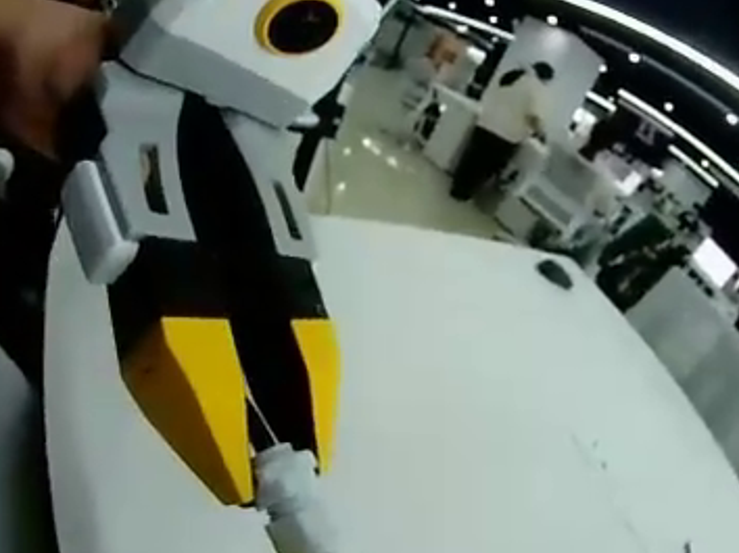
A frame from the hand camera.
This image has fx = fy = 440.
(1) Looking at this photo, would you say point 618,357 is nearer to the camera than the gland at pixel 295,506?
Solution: No
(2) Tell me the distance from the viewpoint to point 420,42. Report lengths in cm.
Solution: The camera is 531.5 cm from point 420,42.
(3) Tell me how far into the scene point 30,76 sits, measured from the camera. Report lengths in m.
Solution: I'd say 0.112 m.
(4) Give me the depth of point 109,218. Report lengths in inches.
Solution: Maybe 3.7 in.
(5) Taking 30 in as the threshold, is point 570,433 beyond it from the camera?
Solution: No
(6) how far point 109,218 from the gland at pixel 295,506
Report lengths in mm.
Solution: Around 86 mm.
